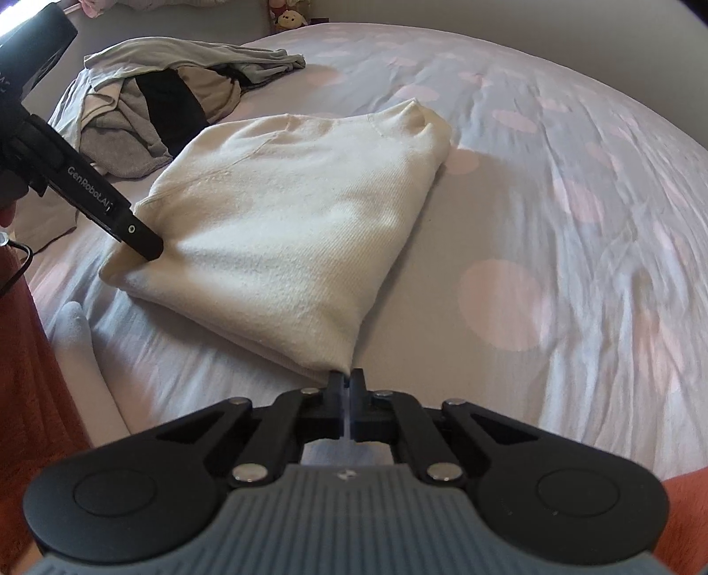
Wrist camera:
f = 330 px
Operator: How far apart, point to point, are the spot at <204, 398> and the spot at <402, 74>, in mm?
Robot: Approximately 529 millimetres
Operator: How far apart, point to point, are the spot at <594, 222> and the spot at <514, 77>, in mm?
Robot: Approximately 458 millimetres
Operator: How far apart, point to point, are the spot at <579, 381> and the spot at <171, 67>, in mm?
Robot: Approximately 583 millimetres
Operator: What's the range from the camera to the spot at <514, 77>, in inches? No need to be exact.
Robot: Approximately 20 inches
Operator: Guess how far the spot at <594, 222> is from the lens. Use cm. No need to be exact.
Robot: Approximately 25 centimetres
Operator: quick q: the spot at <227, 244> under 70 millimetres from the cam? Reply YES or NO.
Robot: NO
